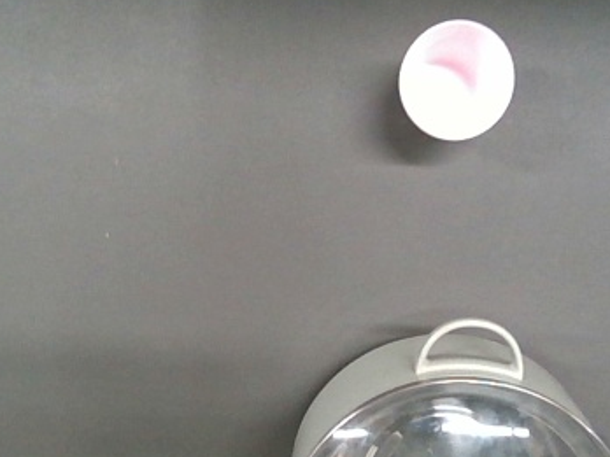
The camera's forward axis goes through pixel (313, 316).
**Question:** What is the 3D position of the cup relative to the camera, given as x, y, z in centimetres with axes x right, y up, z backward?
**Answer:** (11.2, 18.3, -52.3)

